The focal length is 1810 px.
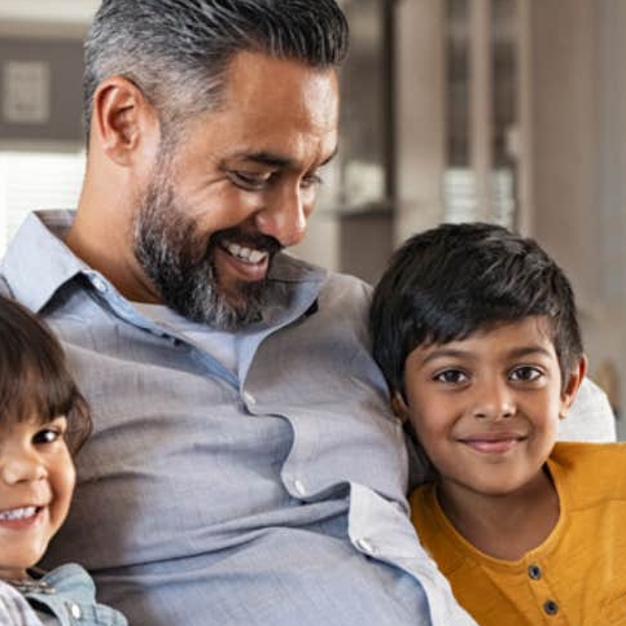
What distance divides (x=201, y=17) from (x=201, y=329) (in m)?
0.31

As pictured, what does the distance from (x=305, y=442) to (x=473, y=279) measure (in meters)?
0.27

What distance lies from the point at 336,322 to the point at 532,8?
220 inches

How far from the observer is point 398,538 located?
67.5 inches

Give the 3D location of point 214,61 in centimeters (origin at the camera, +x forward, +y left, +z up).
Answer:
(181, 10, 25)

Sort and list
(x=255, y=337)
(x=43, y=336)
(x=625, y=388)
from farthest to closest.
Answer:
(x=625, y=388) > (x=255, y=337) > (x=43, y=336)

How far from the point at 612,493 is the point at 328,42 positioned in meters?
0.55

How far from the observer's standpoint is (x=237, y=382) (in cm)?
180

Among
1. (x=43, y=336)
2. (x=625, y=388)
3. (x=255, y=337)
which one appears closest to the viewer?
(x=43, y=336)

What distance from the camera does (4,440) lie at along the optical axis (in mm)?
1476

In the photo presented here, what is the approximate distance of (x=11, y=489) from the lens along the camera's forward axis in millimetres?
1462

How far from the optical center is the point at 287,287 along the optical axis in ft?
6.37

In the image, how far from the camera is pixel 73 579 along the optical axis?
5.05 feet

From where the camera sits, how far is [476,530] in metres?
1.91

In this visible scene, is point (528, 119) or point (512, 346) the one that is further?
point (528, 119)

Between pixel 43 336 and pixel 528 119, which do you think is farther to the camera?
pixel 528 119

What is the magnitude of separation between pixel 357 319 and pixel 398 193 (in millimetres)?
6370

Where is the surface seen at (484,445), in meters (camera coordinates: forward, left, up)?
(1.86, -0.18, -0.14)

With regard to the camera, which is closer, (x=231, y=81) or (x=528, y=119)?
(x=231, y=81)

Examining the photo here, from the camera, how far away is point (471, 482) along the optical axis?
1.86 m

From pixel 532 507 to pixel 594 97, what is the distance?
5751 mm

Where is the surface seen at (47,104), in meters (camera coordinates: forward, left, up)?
(9.26, 1.35, 1.06)

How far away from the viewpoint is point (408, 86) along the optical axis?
8.18 metres
